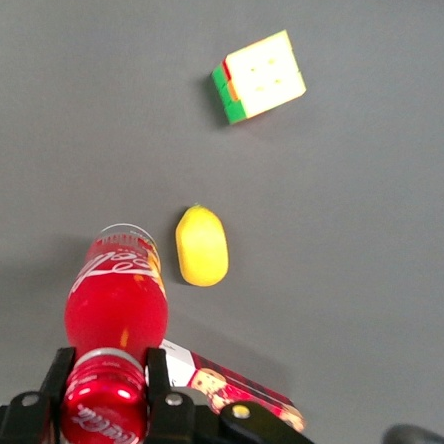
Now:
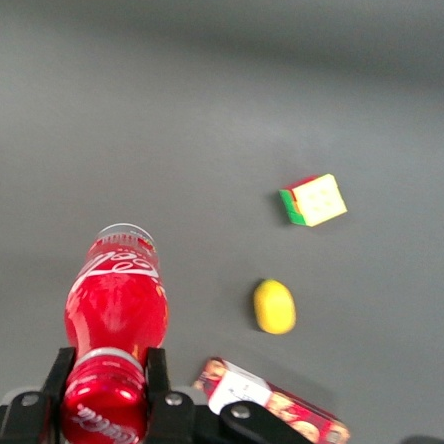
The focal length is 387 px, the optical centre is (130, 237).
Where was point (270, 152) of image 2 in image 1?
[197, 11]
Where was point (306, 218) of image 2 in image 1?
[245, 106]
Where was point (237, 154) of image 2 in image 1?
[146, 13]
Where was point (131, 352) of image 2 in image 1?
moved
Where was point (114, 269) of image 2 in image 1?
moved
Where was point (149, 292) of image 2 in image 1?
moved
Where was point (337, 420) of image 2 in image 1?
[289, 405]
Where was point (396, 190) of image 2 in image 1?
[381, 76]
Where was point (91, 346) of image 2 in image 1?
moved
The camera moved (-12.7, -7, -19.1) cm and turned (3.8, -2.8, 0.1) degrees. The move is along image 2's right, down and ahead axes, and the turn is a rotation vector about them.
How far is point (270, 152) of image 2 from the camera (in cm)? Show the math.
Same point in image 1: (197, 11)
Lens distortion: small
Corrected for the turn = (197, 11) rotated by (-3.8, 2.8, -0.1) degrees = (214, 42)
Disparity in y = 42 − 152 = -110 px
Pixels from centre = 42 − 237 = -195 px
Depth = (focal length × move down − pixels from centre × move ahead) ÷ disparity = (387 × (-7) − (-195) × (-19.1)) ÷ (-110) = (-2709 − 3724.5) ÷ (-110) = -6433.5 ÷ (-110) = 58.5 cm
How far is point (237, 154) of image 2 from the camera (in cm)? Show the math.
Same point in image 1: (146, 13)
Lens distortion: small
Corrected for the turn = (146, 13) rotated by (-3.8, 2.8, -0.1) degrees = (164, 45)
Disparity in y = 45 − 154 = -109 px
Pixels from centre = 45 − 237 = -192 px
Depth = (focal length × move down − pixels from centre × move ahead) ÷ disparity = (387 × (-7) − (-192) × (-19.1)) ÷ (-109) = (-2709 − 3667.2) ÷ (-109) = -6376.2 ÷ (-109) = 58.5 cm
